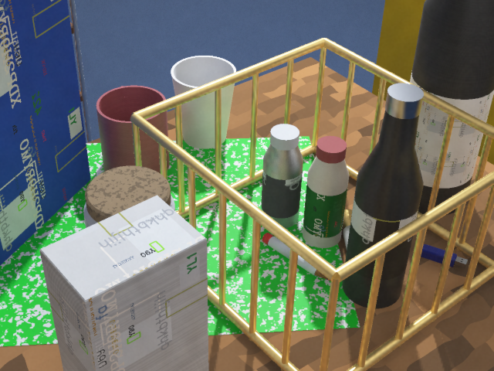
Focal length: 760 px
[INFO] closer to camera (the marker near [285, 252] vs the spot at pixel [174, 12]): the marker near [285, 252]
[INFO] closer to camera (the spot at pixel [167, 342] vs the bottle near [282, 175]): the spot at pixel [167, 342]
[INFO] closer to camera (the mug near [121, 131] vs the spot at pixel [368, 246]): the spot at pixel [368, 246]
